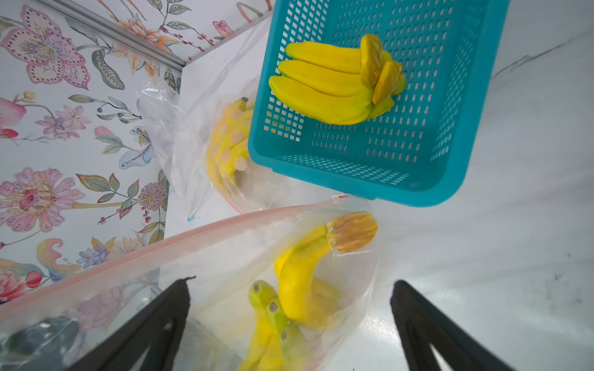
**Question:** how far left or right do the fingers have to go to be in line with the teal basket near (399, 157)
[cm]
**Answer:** To line the gripper up with the teal basket near (399, 157), it needs to move 14.8 cm right.

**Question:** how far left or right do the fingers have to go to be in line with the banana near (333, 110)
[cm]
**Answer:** To line the gripper up with the banana near (333, 110), it needs to move 5.4 cm right.

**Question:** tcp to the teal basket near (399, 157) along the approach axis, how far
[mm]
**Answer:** Projected onto the approach axis, the distance from the fingertips to the teal basket near (399, 157) comes to 205 mm.

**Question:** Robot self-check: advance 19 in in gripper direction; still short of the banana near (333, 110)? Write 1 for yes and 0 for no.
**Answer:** 0

